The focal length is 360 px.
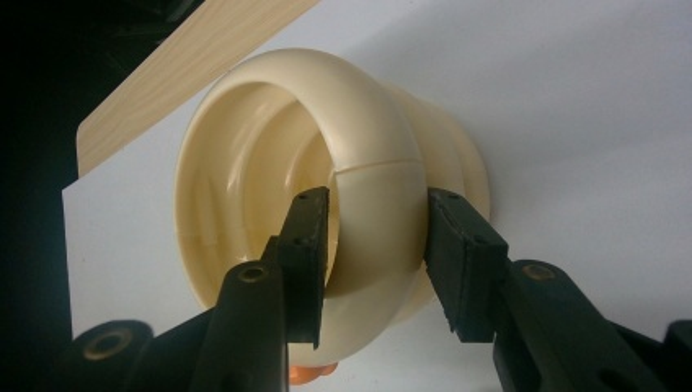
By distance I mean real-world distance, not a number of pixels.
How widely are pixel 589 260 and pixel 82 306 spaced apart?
0.559 meters

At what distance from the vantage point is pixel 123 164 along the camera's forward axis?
0.387m

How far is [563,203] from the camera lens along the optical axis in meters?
0.143

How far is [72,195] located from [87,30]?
33.12 inches

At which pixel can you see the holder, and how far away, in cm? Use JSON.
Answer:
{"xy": [376, 214], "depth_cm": 7.9}

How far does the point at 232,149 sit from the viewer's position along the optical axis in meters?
0.138

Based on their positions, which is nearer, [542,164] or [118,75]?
[542,164]

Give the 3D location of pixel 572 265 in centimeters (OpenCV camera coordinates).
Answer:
(9.1, 2.8, 14.1)

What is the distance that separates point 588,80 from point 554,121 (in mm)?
19

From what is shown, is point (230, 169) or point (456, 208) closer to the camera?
point (456, 208)

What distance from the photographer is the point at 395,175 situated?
3.10 inches

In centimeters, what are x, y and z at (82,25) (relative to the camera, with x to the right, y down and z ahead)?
(-76.9, -49.7, 103.0)

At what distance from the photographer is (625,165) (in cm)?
13.1

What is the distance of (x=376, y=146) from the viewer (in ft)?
0.252

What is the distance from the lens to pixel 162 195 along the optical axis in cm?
33.6

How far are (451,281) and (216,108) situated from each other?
3.47 inches

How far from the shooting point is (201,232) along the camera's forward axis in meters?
0.137

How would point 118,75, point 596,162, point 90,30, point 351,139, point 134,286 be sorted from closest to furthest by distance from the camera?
point 351,139 → point 596,162 → point 134,286 → point 90,30 → point 118,75
